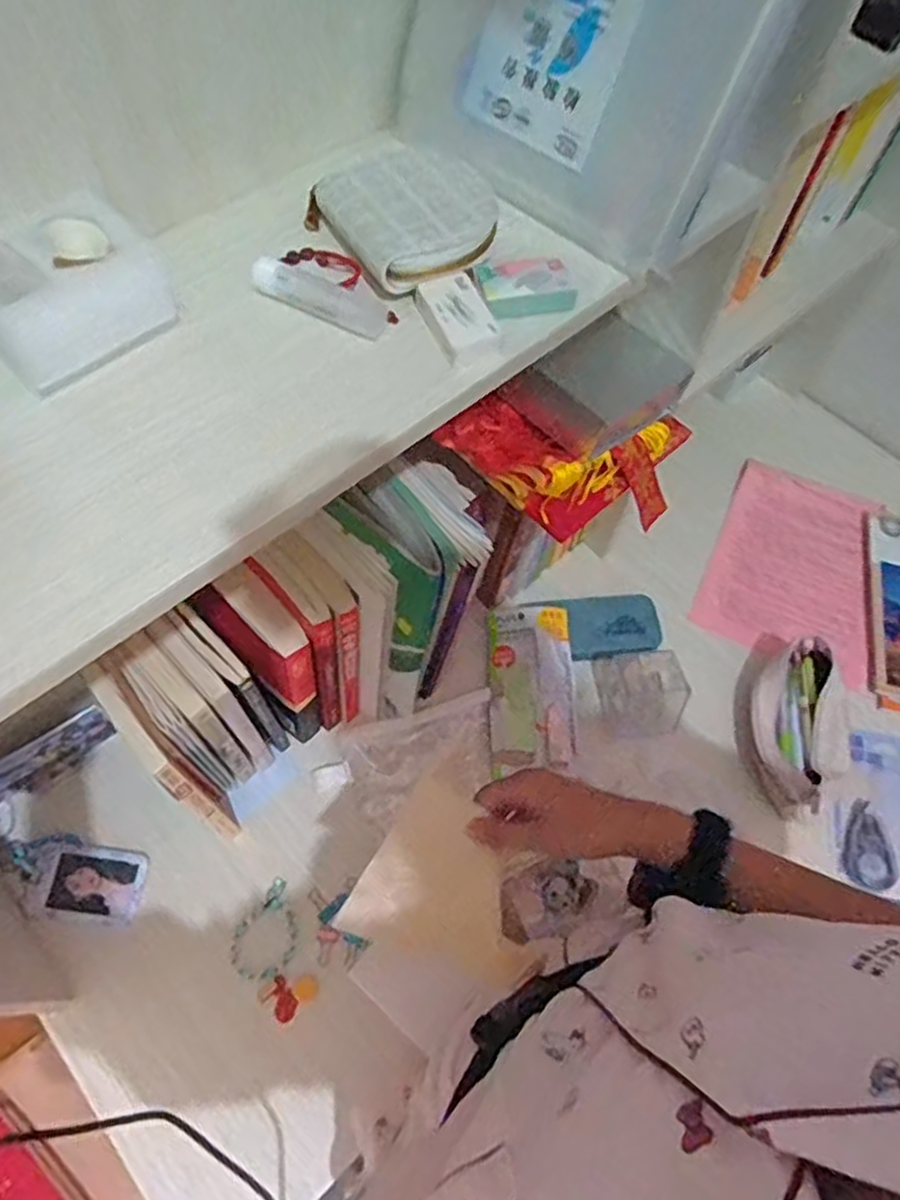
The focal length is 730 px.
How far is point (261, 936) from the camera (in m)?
0.709
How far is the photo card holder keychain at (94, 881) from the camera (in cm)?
72.2
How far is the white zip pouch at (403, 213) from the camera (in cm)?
44.4
